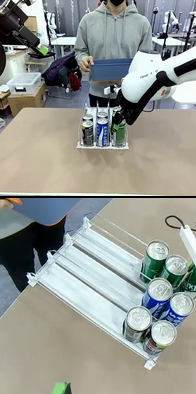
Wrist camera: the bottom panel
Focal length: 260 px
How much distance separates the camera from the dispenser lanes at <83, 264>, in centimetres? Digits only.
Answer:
67.5
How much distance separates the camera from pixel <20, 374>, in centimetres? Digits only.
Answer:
57.4
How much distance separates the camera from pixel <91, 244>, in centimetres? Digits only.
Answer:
70.0
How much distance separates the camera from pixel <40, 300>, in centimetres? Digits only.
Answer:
64.5
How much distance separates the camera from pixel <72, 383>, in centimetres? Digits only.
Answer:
56.6
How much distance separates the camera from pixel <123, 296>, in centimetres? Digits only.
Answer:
63.9
